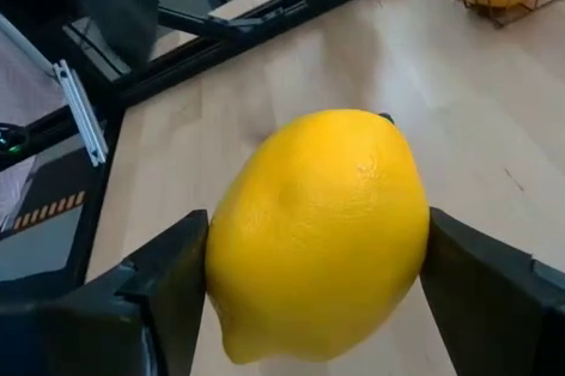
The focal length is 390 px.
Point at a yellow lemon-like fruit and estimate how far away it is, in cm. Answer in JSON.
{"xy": [316, 246], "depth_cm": 7.2}
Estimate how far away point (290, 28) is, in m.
0.53
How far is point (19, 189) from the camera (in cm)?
244.1
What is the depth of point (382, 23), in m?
0.45
